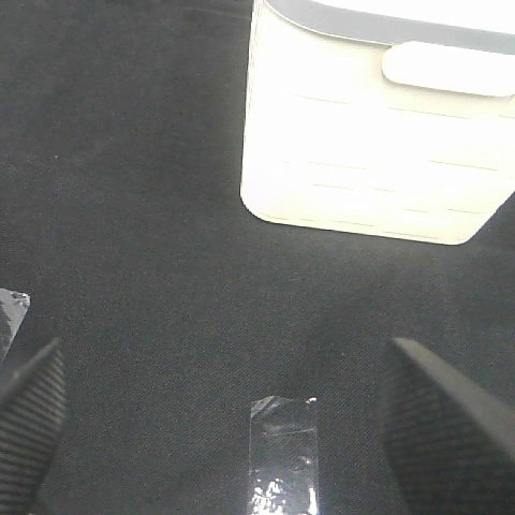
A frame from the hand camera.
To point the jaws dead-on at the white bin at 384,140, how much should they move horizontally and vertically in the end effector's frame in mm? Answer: 118 mm right, 3 mm up
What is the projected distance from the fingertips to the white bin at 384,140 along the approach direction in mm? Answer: 272 mm
